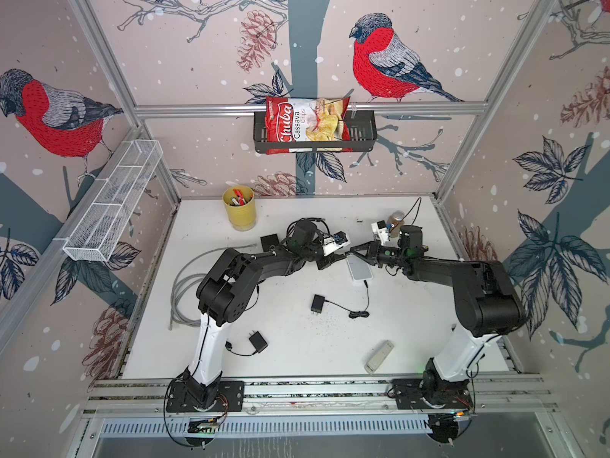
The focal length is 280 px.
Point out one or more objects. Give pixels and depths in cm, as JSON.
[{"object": "red cassava chips bag", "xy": [286, 119], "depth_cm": 88.8}, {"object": "beige power strip", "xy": [384, 350], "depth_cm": 79.0}, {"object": "yellow pen cup", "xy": [240, 206], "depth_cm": 100.3}]
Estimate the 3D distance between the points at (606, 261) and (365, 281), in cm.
57.2
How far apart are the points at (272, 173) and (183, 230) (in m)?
0.440
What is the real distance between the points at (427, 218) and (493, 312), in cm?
71.7
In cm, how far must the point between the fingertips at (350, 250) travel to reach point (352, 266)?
8.0
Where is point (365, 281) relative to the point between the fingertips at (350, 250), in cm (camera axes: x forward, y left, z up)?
2.3, -5.5, -10.9
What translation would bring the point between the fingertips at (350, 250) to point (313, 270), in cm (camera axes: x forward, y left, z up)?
-5.0, 13.1, -5.9
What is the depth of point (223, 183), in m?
1.225
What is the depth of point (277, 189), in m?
1.251
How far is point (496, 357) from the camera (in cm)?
81.8
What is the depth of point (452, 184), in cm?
118.6
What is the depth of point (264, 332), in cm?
86.0
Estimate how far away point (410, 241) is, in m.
0.784
